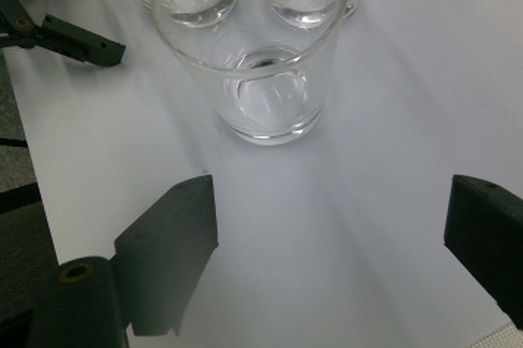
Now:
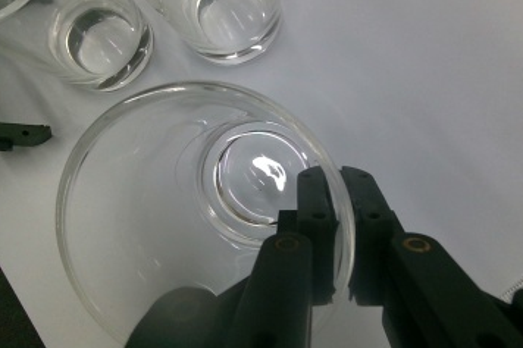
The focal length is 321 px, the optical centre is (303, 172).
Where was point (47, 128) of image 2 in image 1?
[123, 48]
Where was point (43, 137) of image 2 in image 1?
[115, 57]
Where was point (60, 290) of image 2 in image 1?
[90, 208]
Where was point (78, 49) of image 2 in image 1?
out of view
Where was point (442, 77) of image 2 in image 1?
[511, 72]
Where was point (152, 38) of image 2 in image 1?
out of view
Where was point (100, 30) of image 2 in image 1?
out of view
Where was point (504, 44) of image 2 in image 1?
out of view
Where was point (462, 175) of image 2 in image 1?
out of view
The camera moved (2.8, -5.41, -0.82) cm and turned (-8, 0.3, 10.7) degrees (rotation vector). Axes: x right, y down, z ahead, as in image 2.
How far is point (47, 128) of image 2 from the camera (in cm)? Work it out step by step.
Same point in image 1: (123, 48)
Lens distortion: small
Corrected for the turn = (123, 48) rotated by (8, -0.3, -10.7) degrees = (85, 32)
Disparity in y = 32 − 128 = -96 px
Pixels from centre = 32 − 172 = -140 px
Depth = (focal length × move down − pixels from centre × move ahead) / disparity = (321 × (-5.41) − (-140) × (-0.82)) / (-96) = (-1736.61 − 114.8) / (-96) = -1851.41 / (-96) = 19.3 cm
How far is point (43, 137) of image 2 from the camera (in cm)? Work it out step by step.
Same point in image 1: (115, 57)
Lens distortion: small
Corrected for the turn = (115, 57) rotated by (8, -0.3, -10.7) degrees = (79, 44)
Disparity in y = 44 − 137 = -93 px
Pixels from centre = 44 − 172 = -128 px
Depth = (focal length × move down − pixels from centre × move ahead) / disparity = (321 × (-5.41) − (-128) × (-0.82)) / (-93) = (-1736.61 − 104.96) / (-93) = -1841.57 / (-93) = 19.8 cm
